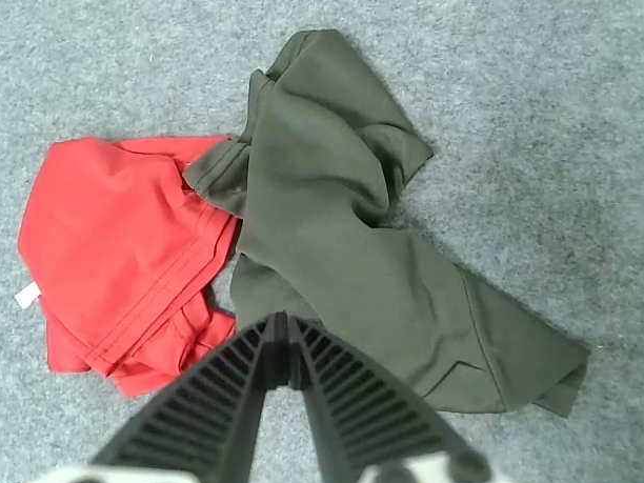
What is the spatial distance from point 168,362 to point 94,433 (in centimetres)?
9.0

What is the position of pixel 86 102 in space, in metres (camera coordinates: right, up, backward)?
(-0.188, 0.111, -0.380)

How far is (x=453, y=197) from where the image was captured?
309 mm

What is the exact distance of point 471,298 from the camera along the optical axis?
0.28 meters

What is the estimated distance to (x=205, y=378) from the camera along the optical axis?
10.1cm

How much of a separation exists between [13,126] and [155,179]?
6.44 inches

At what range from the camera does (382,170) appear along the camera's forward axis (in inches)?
11.29

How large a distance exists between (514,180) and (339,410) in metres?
0.25

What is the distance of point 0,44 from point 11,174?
12.2 centimetres

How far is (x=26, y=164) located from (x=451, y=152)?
331 mm

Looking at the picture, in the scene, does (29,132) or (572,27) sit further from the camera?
(29,132)

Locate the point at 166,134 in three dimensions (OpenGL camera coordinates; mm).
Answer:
(-118, 81, -360)

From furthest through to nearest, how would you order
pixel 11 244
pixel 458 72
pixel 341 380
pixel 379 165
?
pixel 11 244 → pixel 458 72 → pixel 379 165 → pixel 341 380

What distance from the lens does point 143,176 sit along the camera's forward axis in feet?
1.07

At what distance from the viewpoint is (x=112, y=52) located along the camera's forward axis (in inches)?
15.06

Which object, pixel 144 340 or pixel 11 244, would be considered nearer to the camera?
pixel 144 340

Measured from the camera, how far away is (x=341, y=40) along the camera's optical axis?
1.036 ft

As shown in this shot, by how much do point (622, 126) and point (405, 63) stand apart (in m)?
0.14

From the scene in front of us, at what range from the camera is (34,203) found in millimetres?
343

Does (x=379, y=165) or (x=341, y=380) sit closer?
(x=341, y=380)

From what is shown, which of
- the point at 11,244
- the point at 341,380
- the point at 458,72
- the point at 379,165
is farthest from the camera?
the point at 11,244

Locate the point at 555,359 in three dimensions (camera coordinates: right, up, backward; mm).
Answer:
(133, -67, -274)

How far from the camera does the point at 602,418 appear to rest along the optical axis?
27.2 centimetres
